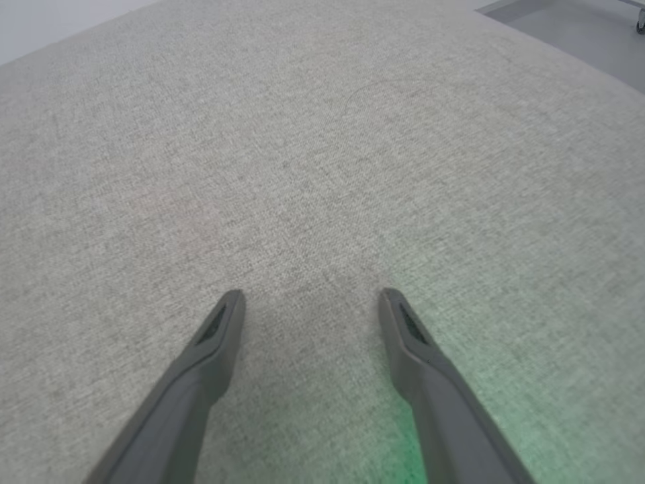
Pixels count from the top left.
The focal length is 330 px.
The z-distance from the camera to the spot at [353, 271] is 4.5 inches.
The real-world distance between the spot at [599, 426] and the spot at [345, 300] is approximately 3.1 inches.
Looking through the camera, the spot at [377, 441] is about 3.6 inches away.
